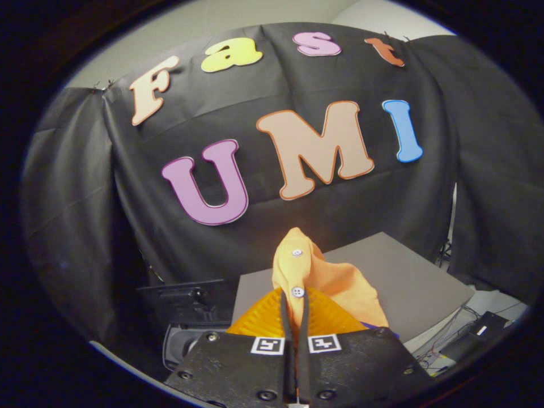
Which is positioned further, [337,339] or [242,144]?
[242,144]

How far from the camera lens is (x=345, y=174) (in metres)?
0.587

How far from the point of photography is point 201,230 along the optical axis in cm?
63.0

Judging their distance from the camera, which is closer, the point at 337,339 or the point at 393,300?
the point at 337,339

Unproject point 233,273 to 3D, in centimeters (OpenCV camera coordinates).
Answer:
(-16.0, 30.9, 67.4)

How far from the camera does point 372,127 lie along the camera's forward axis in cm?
54.5

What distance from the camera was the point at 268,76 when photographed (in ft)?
1.627

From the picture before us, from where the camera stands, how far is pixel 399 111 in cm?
52.4

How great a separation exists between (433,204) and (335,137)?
0.619 metres

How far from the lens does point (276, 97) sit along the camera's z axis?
518 millimetres

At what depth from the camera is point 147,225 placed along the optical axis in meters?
0.615

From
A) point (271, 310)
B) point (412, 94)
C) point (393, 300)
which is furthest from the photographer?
point (412, 94)

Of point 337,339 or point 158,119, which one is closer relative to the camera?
point 337,339

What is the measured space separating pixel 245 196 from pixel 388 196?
532mm

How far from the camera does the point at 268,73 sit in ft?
1.617

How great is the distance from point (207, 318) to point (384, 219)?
77.0 centimetres

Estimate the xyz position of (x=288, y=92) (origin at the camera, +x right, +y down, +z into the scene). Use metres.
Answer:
(0.038, -0.430, 0.514)

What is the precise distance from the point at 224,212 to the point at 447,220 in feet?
3.682

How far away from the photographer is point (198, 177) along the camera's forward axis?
582mm

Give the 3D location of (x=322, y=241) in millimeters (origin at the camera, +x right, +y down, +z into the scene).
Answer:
(182, 156, 651)

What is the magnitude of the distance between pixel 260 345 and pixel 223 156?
1.868ft

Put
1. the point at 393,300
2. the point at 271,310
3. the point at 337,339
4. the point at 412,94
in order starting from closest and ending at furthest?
the point at 337,339, the point at 271,310, the point at 393,300, the point at 412,94

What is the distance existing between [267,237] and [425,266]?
499 millimetres
